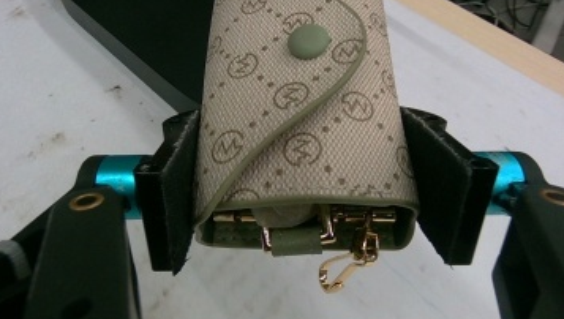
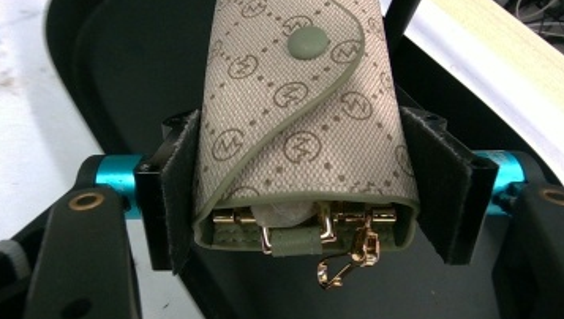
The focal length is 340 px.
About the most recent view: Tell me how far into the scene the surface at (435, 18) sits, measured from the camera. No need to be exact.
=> 10in
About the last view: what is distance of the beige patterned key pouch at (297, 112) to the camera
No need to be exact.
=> 3in
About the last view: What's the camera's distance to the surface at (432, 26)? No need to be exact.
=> 10in
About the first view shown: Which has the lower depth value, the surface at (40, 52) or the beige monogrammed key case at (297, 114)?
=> The beige monogrammed key case at (297, 114)
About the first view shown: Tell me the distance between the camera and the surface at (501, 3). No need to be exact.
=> 54in
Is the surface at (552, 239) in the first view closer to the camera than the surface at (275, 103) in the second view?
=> Yes
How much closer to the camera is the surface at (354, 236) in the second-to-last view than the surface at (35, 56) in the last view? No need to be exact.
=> 4in
